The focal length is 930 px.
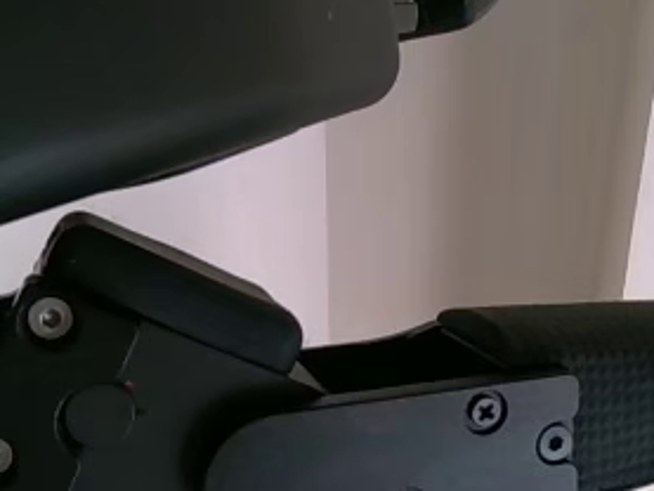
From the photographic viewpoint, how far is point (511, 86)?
1.830 feet

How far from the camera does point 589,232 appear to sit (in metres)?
0.58

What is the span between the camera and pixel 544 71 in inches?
21.53

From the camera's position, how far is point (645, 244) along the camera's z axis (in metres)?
0.53

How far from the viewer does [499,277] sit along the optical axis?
2.011ft
